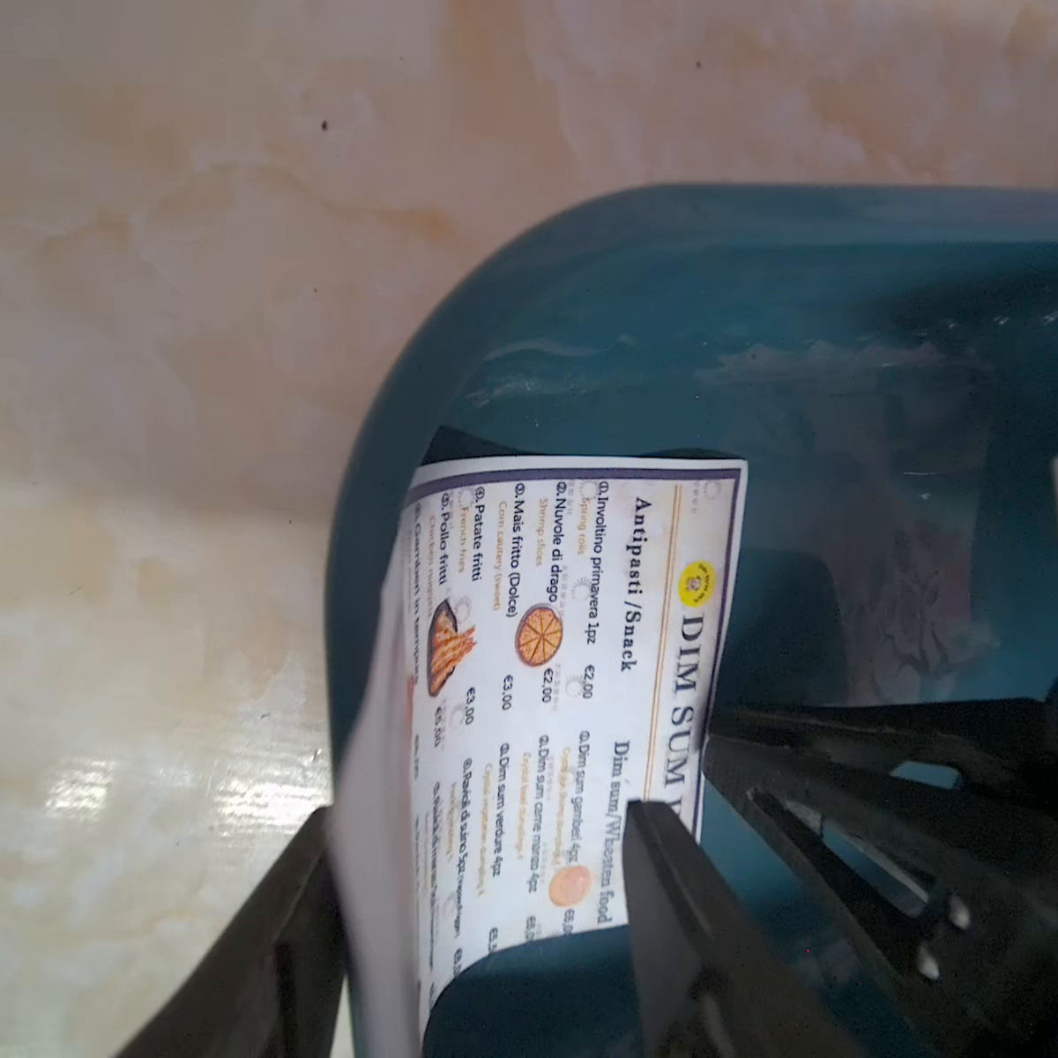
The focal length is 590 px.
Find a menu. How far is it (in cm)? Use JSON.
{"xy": [565, 578], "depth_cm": 15.8}
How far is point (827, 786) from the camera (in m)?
0.152
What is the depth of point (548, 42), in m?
0.134
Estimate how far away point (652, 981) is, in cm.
8.4
